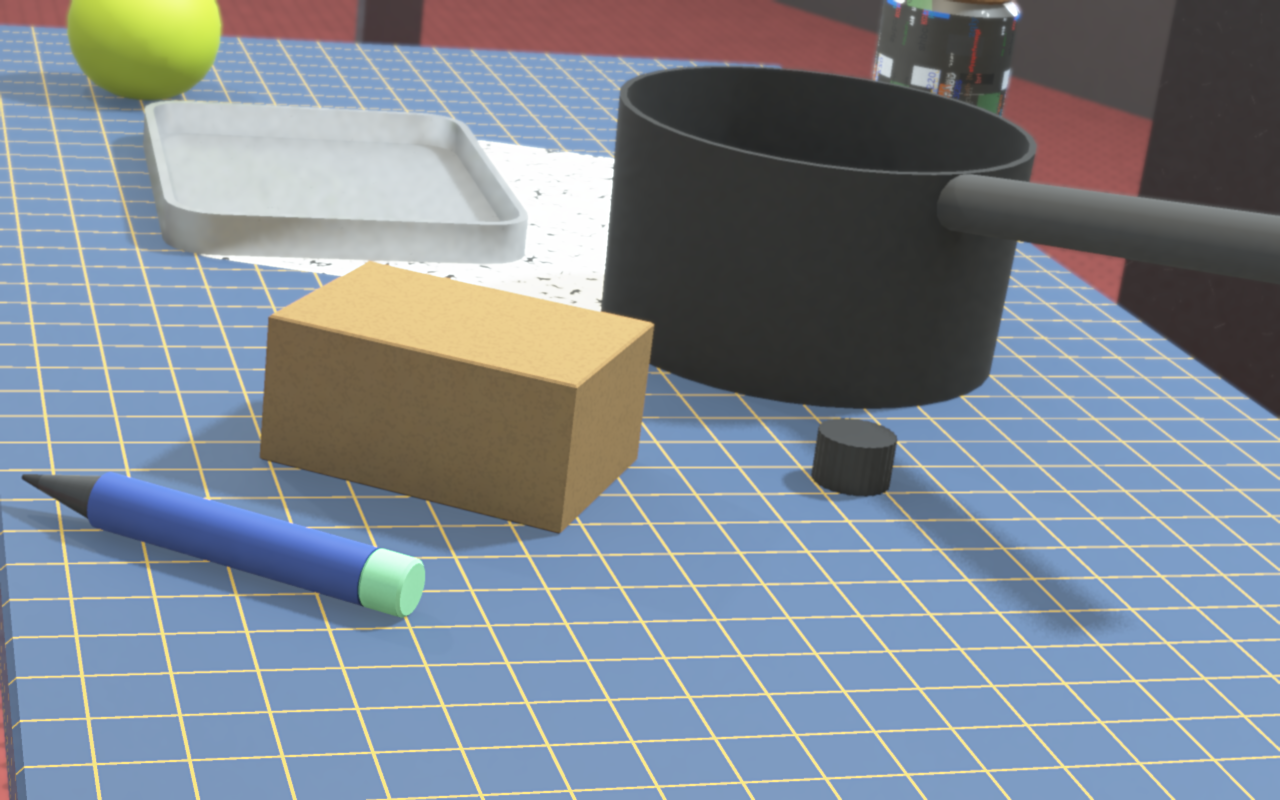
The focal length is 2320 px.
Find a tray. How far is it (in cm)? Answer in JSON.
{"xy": [328, 182], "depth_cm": 109.7}
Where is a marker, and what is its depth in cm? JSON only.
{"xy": [242, 540], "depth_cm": 68.9}
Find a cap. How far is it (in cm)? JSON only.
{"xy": [854, 457], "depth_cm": 80.7}
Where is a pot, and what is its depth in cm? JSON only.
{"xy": [853, 242], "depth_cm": 86.9}
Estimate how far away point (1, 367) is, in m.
0.834
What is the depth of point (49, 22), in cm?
443.9
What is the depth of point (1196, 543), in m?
0.808
